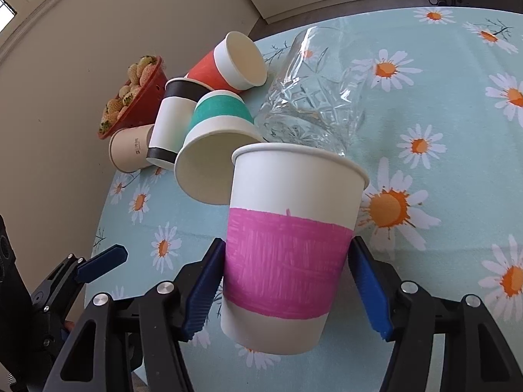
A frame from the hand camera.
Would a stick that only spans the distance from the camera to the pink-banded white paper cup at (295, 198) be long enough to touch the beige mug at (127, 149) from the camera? No.
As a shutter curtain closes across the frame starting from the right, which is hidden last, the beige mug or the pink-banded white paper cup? The beige mug.
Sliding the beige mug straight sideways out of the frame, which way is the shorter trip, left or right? Left.
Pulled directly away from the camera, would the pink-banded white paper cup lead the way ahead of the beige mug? No.
